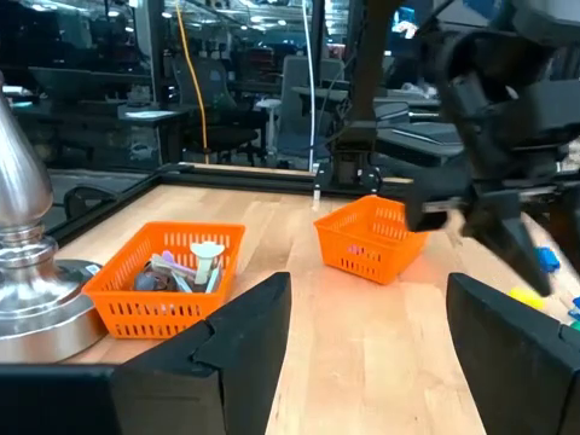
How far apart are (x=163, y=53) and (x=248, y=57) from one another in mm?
636

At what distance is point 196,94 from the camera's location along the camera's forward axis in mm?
2803

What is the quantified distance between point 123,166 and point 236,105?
0.951m

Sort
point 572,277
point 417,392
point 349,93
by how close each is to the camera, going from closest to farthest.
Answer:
1. point 417,392
2. point 572,277
3. point 349,93

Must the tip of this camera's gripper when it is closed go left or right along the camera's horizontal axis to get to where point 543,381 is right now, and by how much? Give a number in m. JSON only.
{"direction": "right", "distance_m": 0.020}

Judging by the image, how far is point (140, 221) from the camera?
0.626m

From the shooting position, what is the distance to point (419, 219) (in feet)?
0.998

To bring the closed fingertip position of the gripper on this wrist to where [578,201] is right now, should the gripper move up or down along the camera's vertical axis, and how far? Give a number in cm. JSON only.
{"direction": "up", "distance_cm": 3.3}

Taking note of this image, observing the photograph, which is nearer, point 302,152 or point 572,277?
point 572,277

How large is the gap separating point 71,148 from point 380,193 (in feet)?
9.236

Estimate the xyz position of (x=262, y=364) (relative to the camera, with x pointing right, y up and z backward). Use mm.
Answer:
(-5, -30, -80)

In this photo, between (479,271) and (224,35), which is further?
(224,35)

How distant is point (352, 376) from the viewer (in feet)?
1.064

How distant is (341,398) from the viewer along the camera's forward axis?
302 millimetres

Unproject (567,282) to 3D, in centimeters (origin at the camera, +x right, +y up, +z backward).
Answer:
(36.5, -8.5, -47.5)

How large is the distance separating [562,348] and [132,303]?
0.333m

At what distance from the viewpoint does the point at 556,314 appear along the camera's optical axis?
1.336 feet

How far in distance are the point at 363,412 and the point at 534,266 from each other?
0.549 feet

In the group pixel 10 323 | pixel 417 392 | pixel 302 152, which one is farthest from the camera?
pixel 302 152

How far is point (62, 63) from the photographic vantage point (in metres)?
3.102

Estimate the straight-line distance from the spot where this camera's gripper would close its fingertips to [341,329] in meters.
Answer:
0.292

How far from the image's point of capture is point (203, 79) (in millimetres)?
3091

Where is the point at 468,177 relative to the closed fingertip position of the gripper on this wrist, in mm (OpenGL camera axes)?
(116, 52, -182)

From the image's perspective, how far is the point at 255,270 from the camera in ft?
1.616

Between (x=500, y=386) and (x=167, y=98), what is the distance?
10.632 ft

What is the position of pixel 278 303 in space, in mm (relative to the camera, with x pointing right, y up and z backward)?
(-2, -20, -89)

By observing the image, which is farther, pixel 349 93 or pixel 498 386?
pixel 349 93
